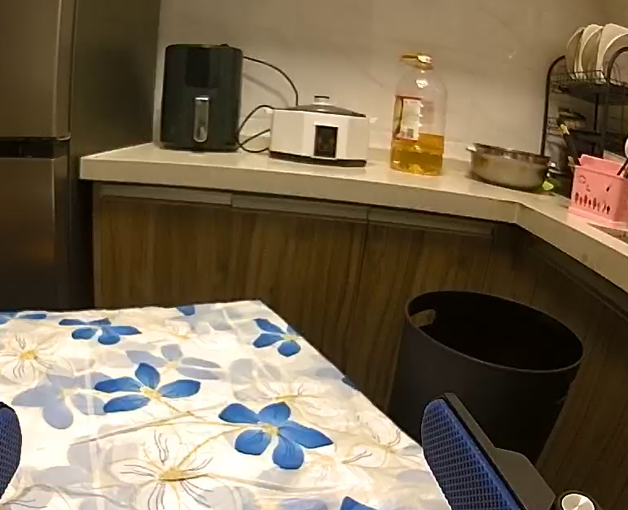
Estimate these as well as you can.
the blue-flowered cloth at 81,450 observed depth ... 34.2cm
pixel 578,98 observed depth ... 151.0cm
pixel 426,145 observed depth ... 135.7cm
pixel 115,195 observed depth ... 103.8cm
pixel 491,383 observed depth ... 45.0cm
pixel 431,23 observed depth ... 147.9cm
